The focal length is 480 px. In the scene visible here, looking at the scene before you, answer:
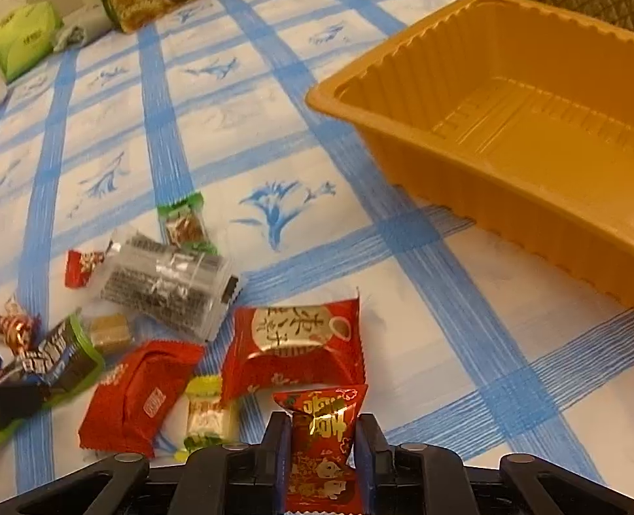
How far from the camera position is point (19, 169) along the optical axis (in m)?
0.42

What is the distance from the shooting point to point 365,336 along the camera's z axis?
0.757 ft

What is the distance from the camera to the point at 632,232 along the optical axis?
0.16 meters

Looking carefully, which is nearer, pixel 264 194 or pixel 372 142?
pixel 372 142

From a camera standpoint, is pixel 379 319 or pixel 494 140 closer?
pixel 379 319

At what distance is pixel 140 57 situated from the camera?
1.706ft

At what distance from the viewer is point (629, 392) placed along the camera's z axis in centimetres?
18.5

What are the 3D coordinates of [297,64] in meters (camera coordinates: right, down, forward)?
(-0.018, -0.175, 0.421)

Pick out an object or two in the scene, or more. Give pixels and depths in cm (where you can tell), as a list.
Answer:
- red square packet [140,392]: 20.7 cm
- red pouch [294,340]: 20.3 cm
- green tissue pack [23,33]: 60.5 cm
- yellow-green candy [206,419]: 20.4 cm
- clear dark packet [167,284]

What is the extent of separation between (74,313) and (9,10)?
26.23 inches

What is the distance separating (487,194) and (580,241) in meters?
0.05

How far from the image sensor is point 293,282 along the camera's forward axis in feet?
0.85

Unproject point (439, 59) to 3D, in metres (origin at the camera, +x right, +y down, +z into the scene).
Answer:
(0.082, -0.137, 0.309)

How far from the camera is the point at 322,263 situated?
0.27 m

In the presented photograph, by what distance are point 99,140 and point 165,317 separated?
9.87 inches

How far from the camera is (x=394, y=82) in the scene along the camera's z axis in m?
0.28

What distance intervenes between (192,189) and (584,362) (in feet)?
0.86

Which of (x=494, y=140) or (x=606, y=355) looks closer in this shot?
(x=606, y=355)
